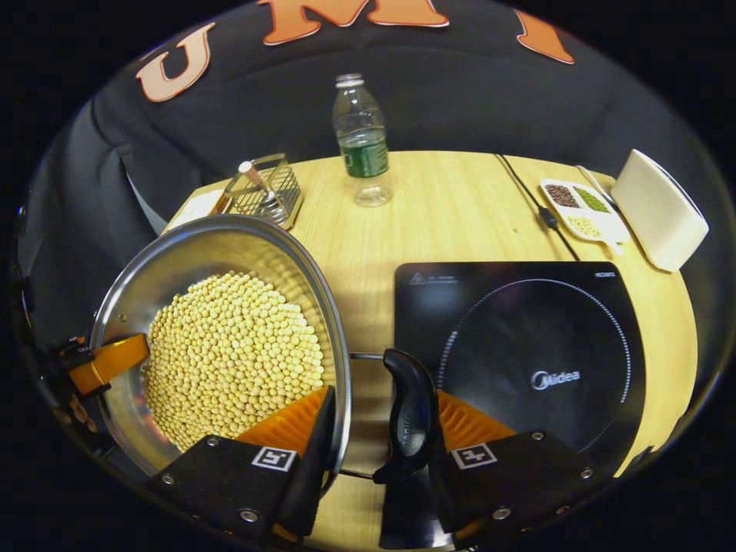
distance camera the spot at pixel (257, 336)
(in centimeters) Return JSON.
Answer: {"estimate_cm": 16.5}
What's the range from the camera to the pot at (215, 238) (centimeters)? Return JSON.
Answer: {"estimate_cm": 16.1}
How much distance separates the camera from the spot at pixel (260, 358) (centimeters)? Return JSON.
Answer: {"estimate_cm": 15.5}
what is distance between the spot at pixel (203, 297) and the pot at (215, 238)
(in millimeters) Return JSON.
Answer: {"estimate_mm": 65}
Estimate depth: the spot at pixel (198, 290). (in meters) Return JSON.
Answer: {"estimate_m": 0.185}
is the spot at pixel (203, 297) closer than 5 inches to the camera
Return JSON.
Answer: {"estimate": false}
